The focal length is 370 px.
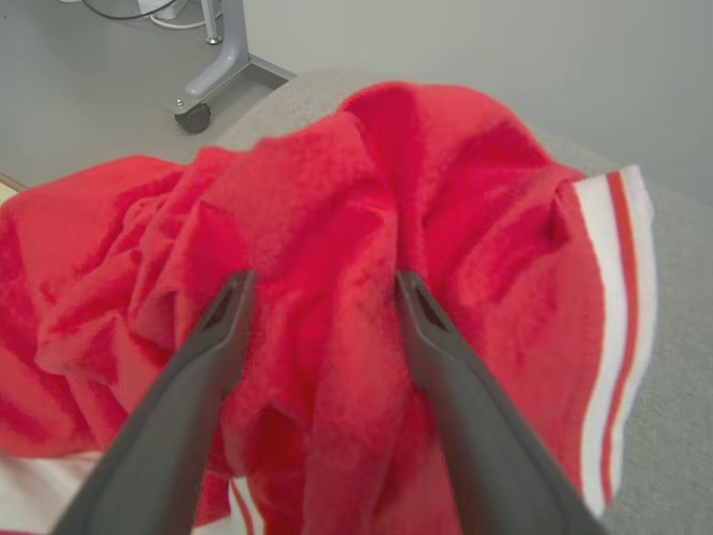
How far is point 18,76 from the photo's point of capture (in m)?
0.78

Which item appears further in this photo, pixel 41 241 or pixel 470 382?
pixel 41 241

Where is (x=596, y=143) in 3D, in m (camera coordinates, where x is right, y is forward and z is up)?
(0.345, 0.529, 0.178)

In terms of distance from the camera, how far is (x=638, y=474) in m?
0.16

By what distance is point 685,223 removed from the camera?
0.26 m

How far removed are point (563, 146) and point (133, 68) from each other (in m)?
0.95

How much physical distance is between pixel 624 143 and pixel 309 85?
1.516ft

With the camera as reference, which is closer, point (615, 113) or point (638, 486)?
point (638, 486)

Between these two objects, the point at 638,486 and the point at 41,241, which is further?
the point at 638,486

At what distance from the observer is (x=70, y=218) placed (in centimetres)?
13.9

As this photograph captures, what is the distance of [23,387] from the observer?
127 mm

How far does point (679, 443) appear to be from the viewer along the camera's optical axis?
6.74 inches

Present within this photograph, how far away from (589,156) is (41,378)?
1.213 ft

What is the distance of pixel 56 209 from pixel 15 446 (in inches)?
3.58

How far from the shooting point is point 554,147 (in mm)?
288

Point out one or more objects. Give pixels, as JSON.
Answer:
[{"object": "garment", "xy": [322, 186]}]

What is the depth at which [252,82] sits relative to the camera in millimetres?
731

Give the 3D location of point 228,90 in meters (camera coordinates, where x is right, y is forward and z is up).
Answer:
(-0.262, 0.718, 0.364)
